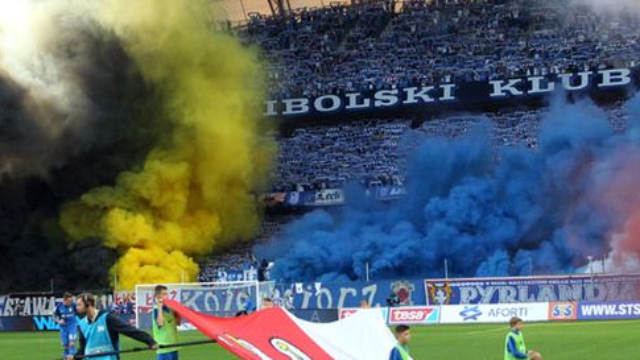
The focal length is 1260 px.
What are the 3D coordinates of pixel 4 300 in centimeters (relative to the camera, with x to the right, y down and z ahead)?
(-1384, 528, 5471)

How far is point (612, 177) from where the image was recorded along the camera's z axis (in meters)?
52.7

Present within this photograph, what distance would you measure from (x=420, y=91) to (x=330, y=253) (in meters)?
11.6

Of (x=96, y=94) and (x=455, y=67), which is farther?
(x=455, y=67)

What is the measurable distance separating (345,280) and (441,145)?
959 centimetres

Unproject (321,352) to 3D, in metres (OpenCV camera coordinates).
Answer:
(0.01, 2.62, 19.21)

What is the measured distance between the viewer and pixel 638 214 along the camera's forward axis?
49.5 meters

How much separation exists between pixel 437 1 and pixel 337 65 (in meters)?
6.86

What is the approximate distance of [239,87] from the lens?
61825 millimetres

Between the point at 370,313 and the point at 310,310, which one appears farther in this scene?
the point at 310,310

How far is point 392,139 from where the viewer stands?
66.6 meters

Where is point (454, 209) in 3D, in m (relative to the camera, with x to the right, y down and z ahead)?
(6.07, 1.30, 57.34)

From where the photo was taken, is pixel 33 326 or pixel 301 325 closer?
pixel 301 325

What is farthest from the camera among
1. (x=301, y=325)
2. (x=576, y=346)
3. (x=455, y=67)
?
(x=455, y=67)

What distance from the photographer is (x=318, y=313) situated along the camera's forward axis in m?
49.0

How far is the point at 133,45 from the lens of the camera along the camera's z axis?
56.8 metres

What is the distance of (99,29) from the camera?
55255 mm

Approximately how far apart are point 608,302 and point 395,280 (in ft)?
33.5

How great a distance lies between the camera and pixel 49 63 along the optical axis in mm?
54076

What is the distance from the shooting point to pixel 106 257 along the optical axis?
56.0m

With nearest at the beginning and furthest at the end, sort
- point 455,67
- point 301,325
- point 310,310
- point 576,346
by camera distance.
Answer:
point 301,325, point 576,346, point 310,310, point 455,67

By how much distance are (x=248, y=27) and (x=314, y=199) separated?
14.9 meters

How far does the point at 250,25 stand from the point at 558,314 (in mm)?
33949
